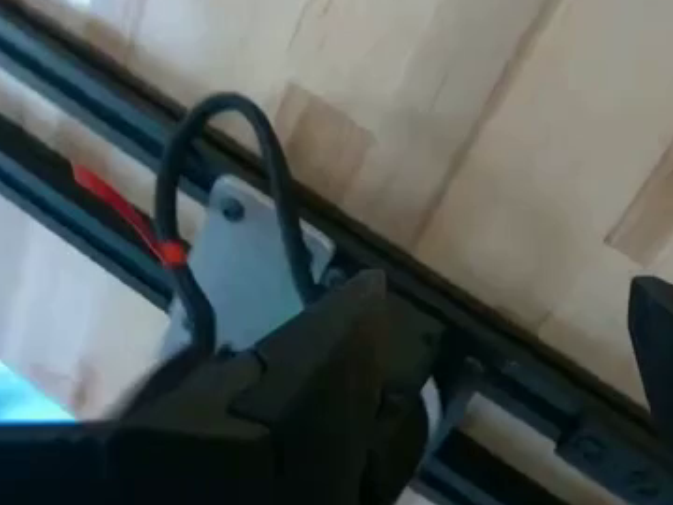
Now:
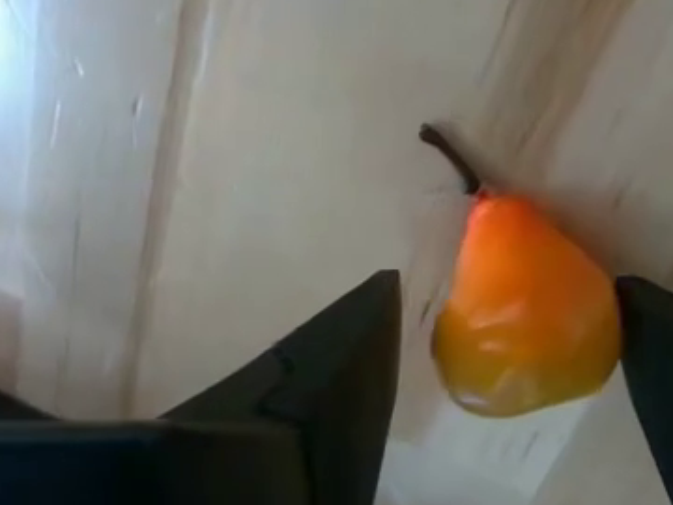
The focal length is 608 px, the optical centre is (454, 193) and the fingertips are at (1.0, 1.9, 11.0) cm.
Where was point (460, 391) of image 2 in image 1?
out of view
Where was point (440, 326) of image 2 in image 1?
out of view
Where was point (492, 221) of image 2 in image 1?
out of view
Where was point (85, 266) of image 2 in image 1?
[439, 108]
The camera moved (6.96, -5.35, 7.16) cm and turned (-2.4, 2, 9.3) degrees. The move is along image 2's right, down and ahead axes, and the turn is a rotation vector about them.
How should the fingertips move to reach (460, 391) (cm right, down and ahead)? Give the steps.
In image 1: out of view, so can't triangulate
Estimated depth ≈ 10.0 cm
Right of the camera = (x - centre x) · depth / focal length = (460 - 454) · 10.0 / 608 = 0.1 cm
Down from the camera = (y - centre y) · depth / focal length = (391 - 193) · 10.0 / 608 = 3.3 cm
From the fingertips = (right, down, depth) - fingertips = (0.1, 3.3, 10.0) - (1.0, 1.9, 11.0) = (-0.9, 1.4, -1.0) cm
Would closing now pinch that exact spot? yes
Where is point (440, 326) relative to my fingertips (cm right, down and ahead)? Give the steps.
In image 1: out of view, so can't triangulate
Estimated depth ≈ 10.3 cm
Right of the camera = (x - centre x) · depth / focal length = (440 - 454) · 10.3 / 608 = -0.2 cm
Down from the camera = (y - centre y) · depth / focal length = (326 - 193) · 10.3 / 608 = 2.3 cm
From the fingertips = (right, down, depth) - fingertips = (-0.2, 2.3, 10.3) - (1.0, 1.9, 11.0) = (-1.2, 0.4, -0.7) cm
Would closing now pinch that exact spot? yes
